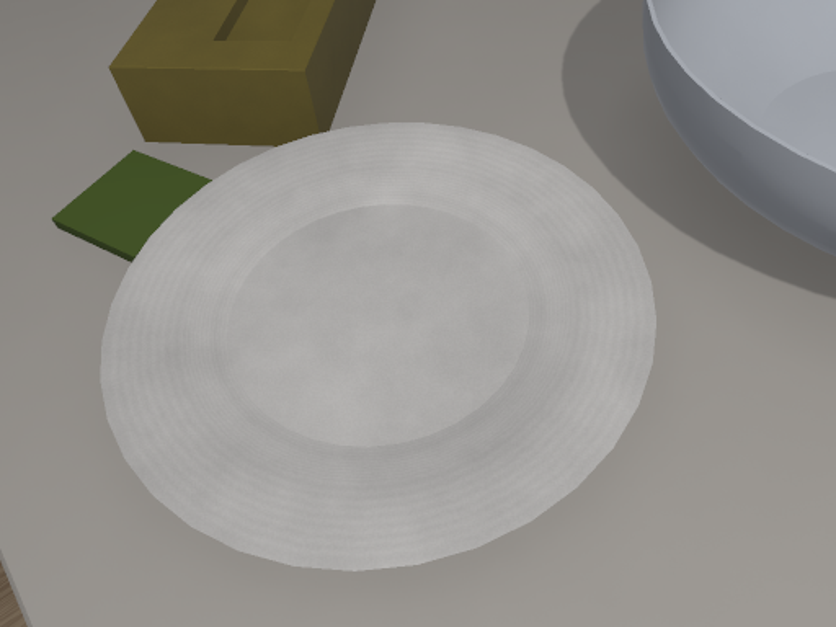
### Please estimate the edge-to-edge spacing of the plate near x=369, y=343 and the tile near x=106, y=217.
1.0 centimeters

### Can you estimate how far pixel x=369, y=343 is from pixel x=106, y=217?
14.5 centimeters

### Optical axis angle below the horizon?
52°

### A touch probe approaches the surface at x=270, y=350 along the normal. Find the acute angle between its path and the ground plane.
90°

